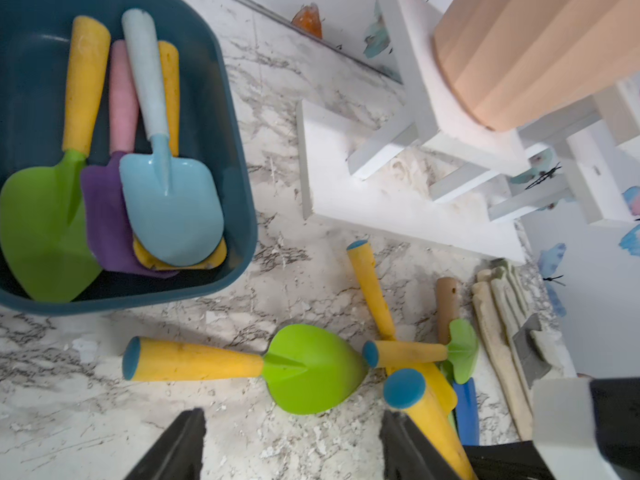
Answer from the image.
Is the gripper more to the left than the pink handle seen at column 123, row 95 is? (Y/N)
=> N
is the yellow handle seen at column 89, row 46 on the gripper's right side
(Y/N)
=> N
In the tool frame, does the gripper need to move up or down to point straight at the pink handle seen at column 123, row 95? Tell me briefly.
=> The gripper should go up.
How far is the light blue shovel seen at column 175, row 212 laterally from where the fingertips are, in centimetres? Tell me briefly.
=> 9.1 centimeters to the left, roughly.
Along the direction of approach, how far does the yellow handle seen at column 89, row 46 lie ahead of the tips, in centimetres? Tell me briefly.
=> Something like 21.5 centimeters.
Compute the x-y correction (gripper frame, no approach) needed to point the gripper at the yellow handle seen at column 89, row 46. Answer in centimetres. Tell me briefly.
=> Go 15.5 centimeters to the left and 11.1 centimeters up.
